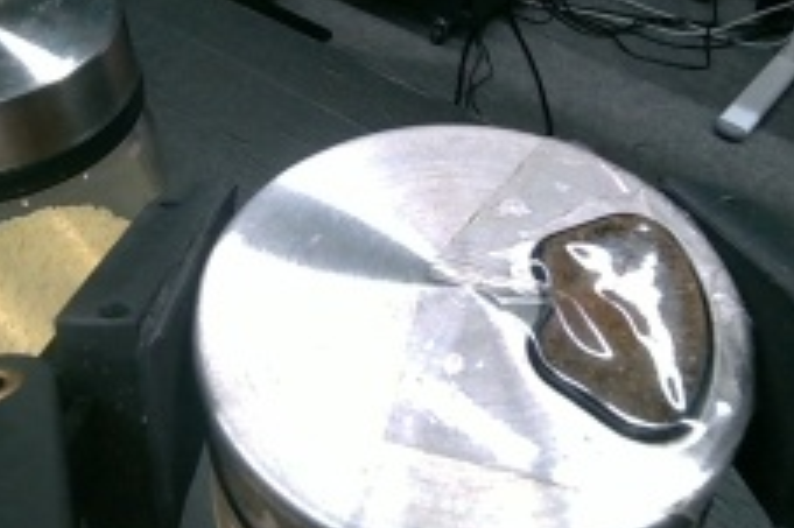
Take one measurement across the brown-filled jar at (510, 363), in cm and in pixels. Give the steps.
Actual size ~ 5.2 cm
Opposite edges: (197, 363), (753, 363)
Apparent size = 753 - 197 = 556 px
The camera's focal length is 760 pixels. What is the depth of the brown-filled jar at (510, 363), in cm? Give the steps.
Depth = focal length * actual size / apparent size = 760 * 5.2 / 556 = 7.1 cm
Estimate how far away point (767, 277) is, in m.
0.07
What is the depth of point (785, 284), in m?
0.07
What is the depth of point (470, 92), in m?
1.69
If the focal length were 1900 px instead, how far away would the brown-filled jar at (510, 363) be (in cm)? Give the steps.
Depth = focal length * actual size / apparent size = 1900 * 5.2 / 556 = 17.8 cm
